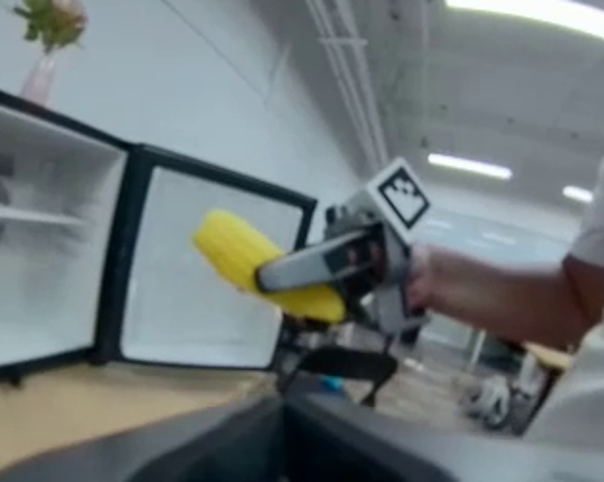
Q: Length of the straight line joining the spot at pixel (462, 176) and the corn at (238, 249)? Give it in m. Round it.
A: ~5.8 meters
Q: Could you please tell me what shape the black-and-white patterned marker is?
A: The marker is square.
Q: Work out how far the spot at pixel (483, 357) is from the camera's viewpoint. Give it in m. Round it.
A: ~4.3 meters
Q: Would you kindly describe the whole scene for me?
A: A person's arm reaches in from the right, holding a grey gripper that grasps a yellow object resembling an ear of corn. On the left, a small fridge with a white interior and black edges sits on a light wooden surface, with a vase of flowers above it. The background is an indoor room with white walls, ceiling lights and a dark chair.
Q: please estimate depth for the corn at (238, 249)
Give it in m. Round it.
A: ~0.2 meters
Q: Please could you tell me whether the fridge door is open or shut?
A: The fridge door is open.
